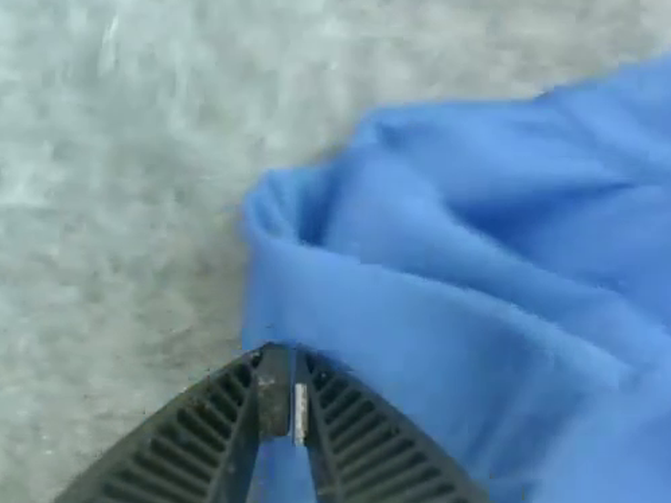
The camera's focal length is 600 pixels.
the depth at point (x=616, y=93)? 14.1 cm
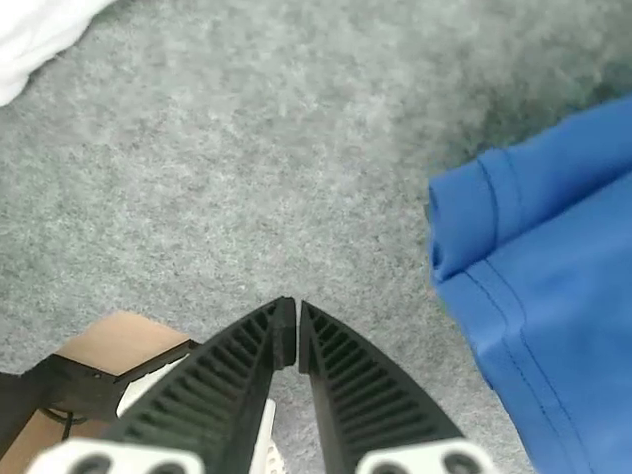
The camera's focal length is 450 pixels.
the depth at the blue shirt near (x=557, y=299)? 15.2 cm
